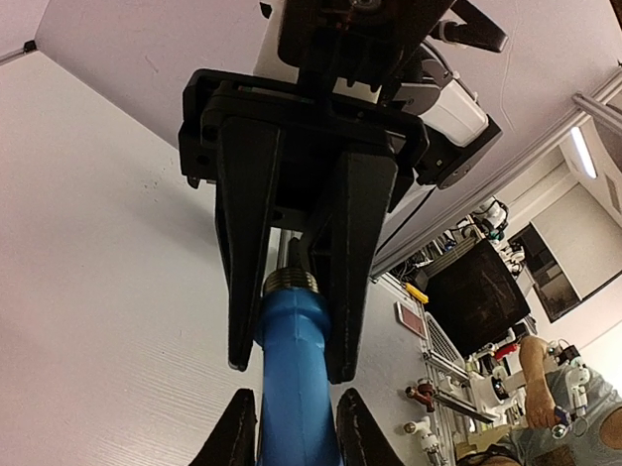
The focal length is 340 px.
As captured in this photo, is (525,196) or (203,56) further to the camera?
(525,196)

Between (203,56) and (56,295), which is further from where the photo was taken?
(203,56)

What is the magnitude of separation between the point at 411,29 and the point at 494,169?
2.540 ft

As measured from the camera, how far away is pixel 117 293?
0.39m

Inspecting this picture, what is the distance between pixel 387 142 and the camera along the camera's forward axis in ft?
0.41

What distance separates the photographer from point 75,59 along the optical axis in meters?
0.54

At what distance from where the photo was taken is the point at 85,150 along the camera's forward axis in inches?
18.71

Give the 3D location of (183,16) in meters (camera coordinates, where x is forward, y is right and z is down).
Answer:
(0.517, -0.240, -0.411)

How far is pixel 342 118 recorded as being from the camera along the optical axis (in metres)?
0.12

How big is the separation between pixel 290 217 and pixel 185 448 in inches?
13.69

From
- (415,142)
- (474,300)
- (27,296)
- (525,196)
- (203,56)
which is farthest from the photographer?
(525,196)

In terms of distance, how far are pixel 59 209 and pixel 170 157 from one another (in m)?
0.28

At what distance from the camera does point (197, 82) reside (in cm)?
11.3

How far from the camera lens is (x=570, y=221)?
14.330 ft

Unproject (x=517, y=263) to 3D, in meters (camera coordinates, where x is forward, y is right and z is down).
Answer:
(2.586, 1.811, 0.268)

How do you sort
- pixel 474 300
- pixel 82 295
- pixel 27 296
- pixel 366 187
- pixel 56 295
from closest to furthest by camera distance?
1. pixel 366 187
2. pixel 27 296
3. pixel 56 295
4. pixel 82 295
5. pixel 474 300

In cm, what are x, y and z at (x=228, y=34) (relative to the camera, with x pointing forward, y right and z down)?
(54.8, -15.3, -37.4)

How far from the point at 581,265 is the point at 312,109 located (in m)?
5.64

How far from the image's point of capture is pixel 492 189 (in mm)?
733

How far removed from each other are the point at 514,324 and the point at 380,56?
1.88m

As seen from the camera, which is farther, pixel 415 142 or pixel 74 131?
pixel 74 131

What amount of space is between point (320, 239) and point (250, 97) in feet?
0.21

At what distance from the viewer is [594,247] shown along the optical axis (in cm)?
387.6
